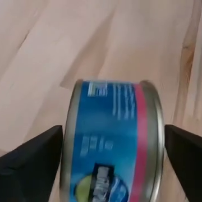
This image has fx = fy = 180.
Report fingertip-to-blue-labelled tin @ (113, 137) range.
24 millimetres
